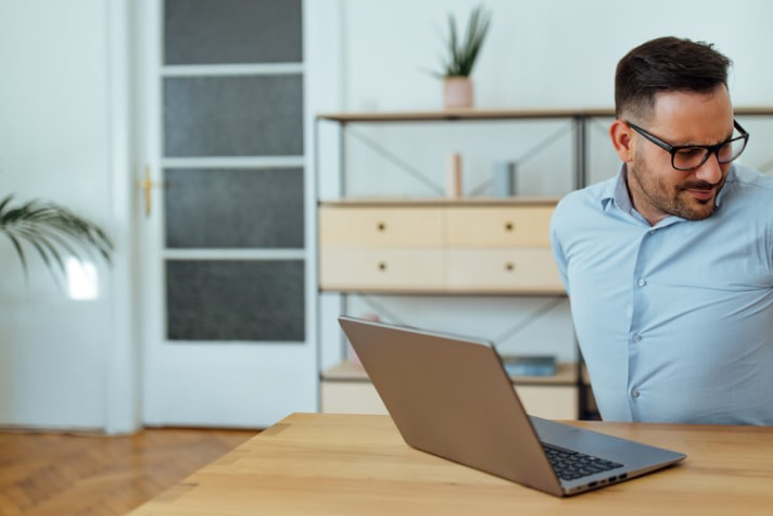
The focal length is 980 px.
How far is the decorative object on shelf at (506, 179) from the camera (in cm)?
392.4
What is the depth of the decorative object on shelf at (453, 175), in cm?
392.0
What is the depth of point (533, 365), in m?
3.852
